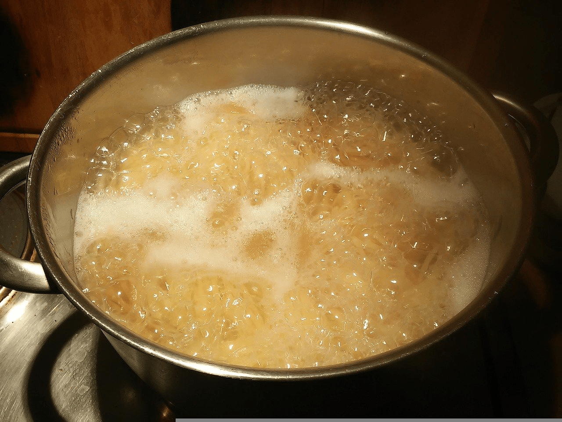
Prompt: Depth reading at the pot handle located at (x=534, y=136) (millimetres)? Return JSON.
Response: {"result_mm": 414}

